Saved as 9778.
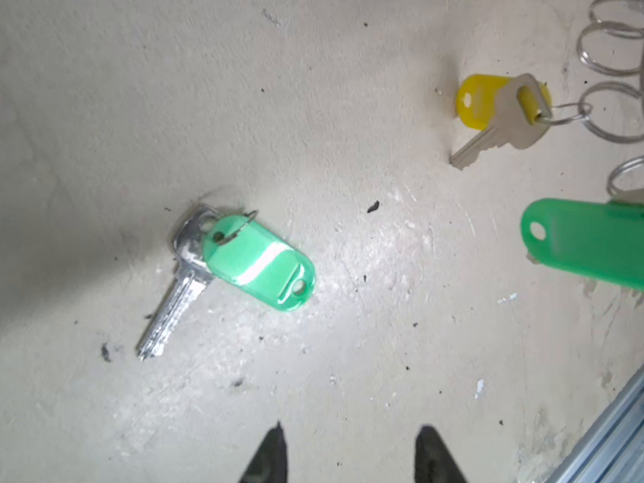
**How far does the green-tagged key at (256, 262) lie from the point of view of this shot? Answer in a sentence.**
From the lens, the green-tagged key at (256, 262) is about 151 millimeters away.

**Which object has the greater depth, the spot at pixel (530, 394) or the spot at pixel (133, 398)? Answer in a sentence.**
Of the two, the spot at pixel (530, 394) and the spot at pixel (133, 398), the farther is the spot at pixel (530, 394).

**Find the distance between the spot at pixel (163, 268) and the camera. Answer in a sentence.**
The camera is separated from the spot at pixel (163, 268) by 145 millimeters.

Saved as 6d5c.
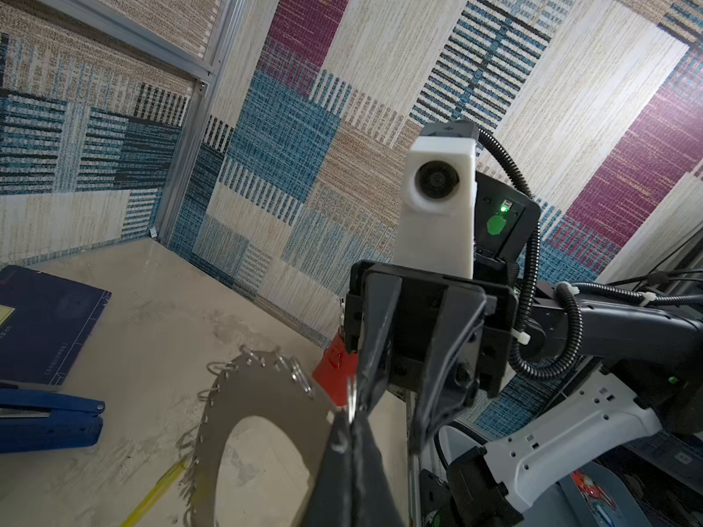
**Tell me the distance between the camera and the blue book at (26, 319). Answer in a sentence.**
The blue book at (26, 319) is at a depth of 392 millimeters.

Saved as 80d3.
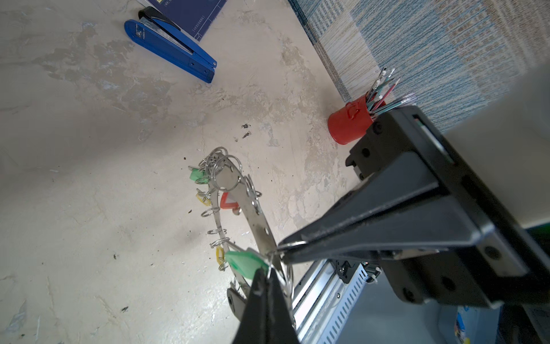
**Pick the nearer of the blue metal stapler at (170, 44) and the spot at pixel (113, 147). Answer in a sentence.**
Between the blue metal stapler at (170, 44) and the spot at pixel (113, 147), the one more in the foreground is the spot at pixel (113, 147).

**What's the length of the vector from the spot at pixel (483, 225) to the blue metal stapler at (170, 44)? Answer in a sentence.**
Measured point to point, the spot at pixel (483, 225) and the blue metal stapler at (170, 44) are 428 millimeters apart.

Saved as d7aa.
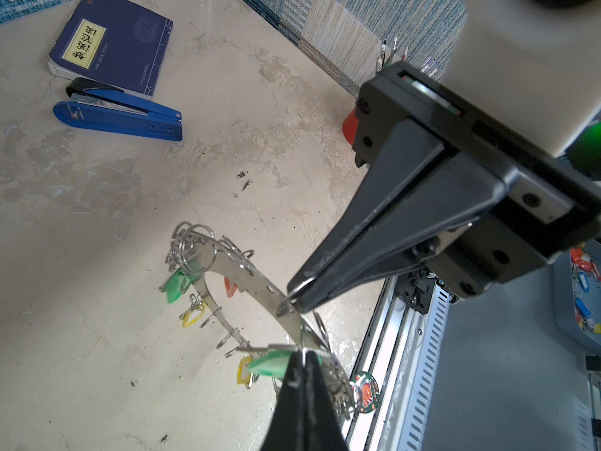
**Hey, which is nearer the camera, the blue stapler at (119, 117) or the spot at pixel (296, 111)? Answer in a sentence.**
In the depth comparison of the blue stapler at (119, 117) and the spot at pixel (296, 111), the closer one is the blue stapler at (119, 117).

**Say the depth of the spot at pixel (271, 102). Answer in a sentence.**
The distance from the camera to the spot at pixel (271, 102) is 507 millimeters.

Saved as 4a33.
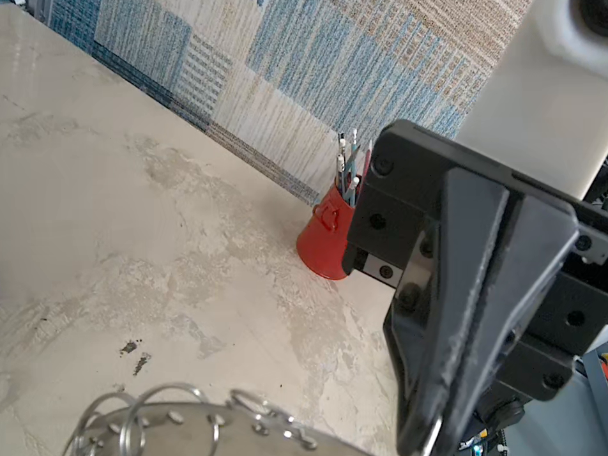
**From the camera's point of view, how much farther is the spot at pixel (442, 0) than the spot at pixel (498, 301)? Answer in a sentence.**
The distance from the camera to the spot at pixel (442, 0) minus the distance to the spot at pixel (498, 301) comes out to 477 millimeters.

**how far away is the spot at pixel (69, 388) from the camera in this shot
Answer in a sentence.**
Along the camera's viewing axis, the spot at pixel (69, 388) is 389 millimeters out.

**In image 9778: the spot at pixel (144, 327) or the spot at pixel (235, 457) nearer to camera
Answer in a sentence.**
When the spot at pixel (144, 327) and the spot at pixel (235, 457) are compared by distance to the camera, the closer is the spot at pixel (144, 327).

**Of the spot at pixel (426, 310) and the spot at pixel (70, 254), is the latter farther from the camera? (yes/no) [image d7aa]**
No.

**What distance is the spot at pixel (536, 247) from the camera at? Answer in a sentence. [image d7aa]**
Along the camera's viewing axis, the spot at pixel (536, 247) is 98 millimeters out.

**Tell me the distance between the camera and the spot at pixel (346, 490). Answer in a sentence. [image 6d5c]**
The camera is separated from the spot at pixel (346, 490) by 66 millimeters.

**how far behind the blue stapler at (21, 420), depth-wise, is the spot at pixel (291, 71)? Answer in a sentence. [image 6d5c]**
Seen from the camera, the spot at pixel (291, 71) lies further off than the blue stapler at (21, 420) by about 311 millimeters.

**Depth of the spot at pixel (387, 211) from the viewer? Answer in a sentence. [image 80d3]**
The camera depth at the spot at pixel (387, 211) is 92 millimeters.

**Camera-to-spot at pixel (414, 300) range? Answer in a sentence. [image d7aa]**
The spot at pixel (414, 300) appears at a camera distance of 455 millimeters.

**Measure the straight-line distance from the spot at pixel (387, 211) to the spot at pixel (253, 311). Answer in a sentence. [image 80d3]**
The spot at pixel (387, 211) and the spot at pixel (253, 311) are 73 millimeters apart.

